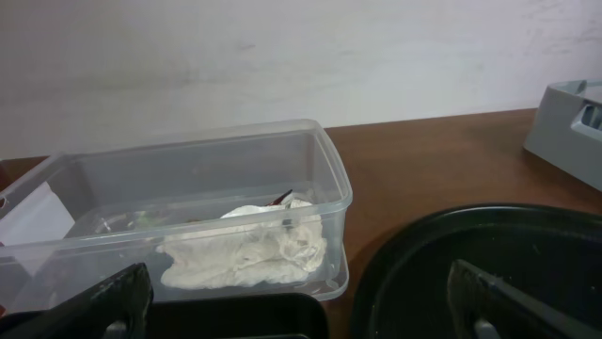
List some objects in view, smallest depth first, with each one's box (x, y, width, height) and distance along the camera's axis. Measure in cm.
black plastic tray: [0, 294, 328, 45], 24.4 cm
white cloth: [157, 198, 169, 91], 29.8 cm
black plastic tray: [351, 204, 251, 134], 30.3 cm
white paper: [0, 183, 74, 93], 31.4 cm
clear plastic container: [0, 121, 352, 191], 41.1 cm
gray plastic box: [524, 80, 78, 110], 42.8 cm

